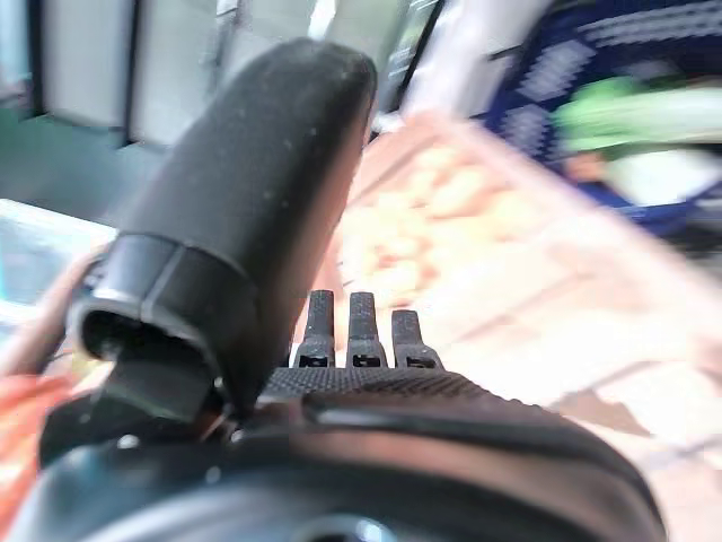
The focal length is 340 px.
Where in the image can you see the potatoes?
[416,225]

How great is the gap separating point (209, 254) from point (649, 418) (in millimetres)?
360

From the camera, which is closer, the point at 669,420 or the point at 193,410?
the point at 193,410

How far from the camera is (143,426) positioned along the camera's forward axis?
0.143 ft

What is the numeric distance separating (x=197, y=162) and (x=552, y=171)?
2.623 feet

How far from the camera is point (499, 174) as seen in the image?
0.415m

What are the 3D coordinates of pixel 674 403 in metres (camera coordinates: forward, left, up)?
(0.255, -0.262, -0.102)

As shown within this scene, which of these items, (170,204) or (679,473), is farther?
(679,473)

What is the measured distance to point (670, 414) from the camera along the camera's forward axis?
25.4cm

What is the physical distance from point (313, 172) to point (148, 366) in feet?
0.127

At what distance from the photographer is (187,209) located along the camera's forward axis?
0.152 feet

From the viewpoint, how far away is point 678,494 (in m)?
0.231

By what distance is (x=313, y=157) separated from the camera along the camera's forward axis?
5.8 centimetres

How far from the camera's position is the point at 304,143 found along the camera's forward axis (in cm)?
5.8

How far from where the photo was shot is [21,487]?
22.6 centimetres

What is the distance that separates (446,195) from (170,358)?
1.549 feet

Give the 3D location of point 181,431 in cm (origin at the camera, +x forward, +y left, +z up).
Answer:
(4.4, 2.0, -2.1)
